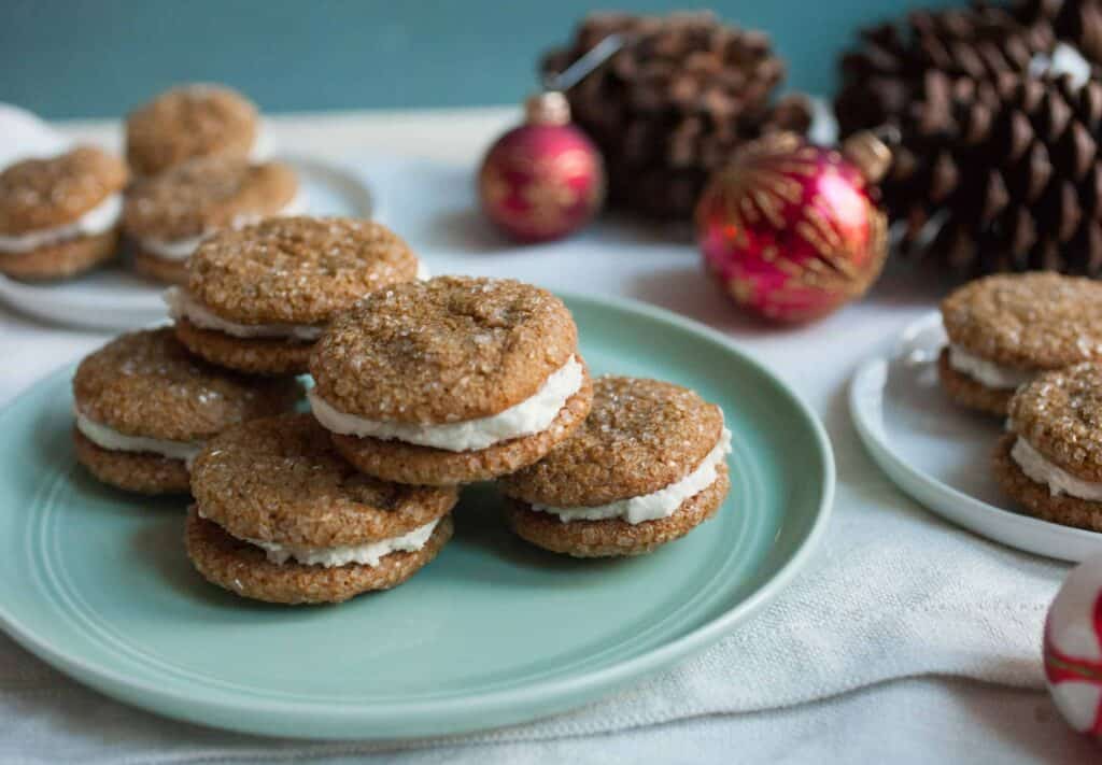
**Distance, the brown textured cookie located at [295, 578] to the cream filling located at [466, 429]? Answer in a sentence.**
The distance from the brown textured cookie located at [295, 578] to the cream filling located at [466, 429] is 5.1 cm.

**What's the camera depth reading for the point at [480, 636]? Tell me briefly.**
The depth of the point at [480, 636] is 39.0 cm.

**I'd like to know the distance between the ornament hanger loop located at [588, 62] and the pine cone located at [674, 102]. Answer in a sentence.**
A string stretched from the ornament hanger loop located at [588, 62] to the pine cone located at [674, 102] would measure 4.8 cm.

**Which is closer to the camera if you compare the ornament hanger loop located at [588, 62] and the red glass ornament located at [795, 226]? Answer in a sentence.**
Between the ornament hanger loop located at [588, 62] and the red glass ornament located at [795, 226], the one that comes first in depth is the red glass ornament.

